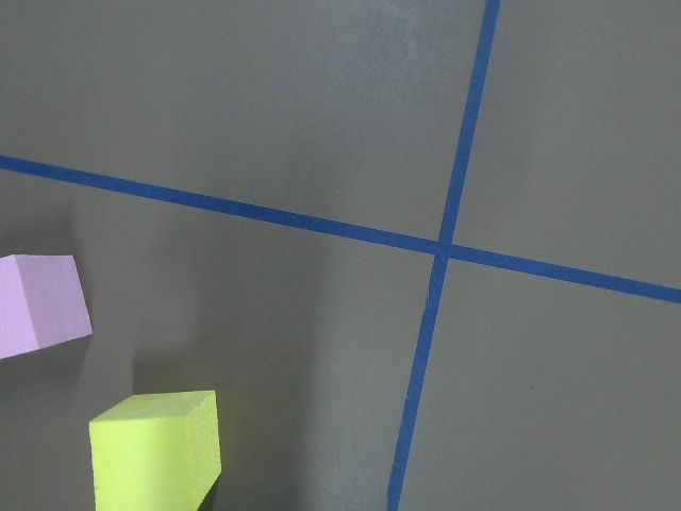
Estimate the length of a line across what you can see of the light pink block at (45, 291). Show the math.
Actual size ≈ 6.2 cm
Endpoints: (45, 256), (45, 346)
Apparent size = 346 - 256 = 90 px
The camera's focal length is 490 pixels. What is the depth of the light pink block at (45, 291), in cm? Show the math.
Distance = focal length × actual size / apparent size = 490 × 6.2 / 90 = 33.8 cm
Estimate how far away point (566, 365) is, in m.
0.361
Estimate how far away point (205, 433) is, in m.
0.335
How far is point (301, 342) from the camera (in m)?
0.363
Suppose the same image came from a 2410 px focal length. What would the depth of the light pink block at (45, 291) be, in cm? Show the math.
Distance = focal length × actual size / apparent size = 2410 × 6.2 / 90 = 166.0 cm
